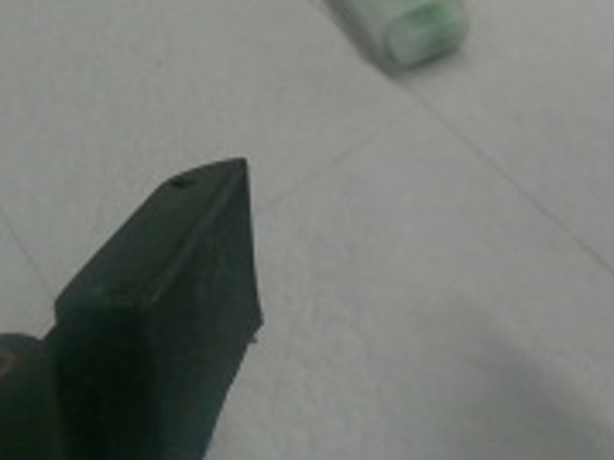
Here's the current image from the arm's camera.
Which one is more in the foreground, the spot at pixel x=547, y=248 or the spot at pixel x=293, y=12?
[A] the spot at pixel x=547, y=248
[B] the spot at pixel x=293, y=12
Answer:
A
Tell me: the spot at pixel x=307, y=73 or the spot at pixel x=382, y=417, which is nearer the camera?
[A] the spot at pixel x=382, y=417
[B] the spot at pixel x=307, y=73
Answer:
A
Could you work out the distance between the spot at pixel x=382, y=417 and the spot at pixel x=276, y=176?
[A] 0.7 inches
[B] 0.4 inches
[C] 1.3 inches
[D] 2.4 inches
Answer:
D
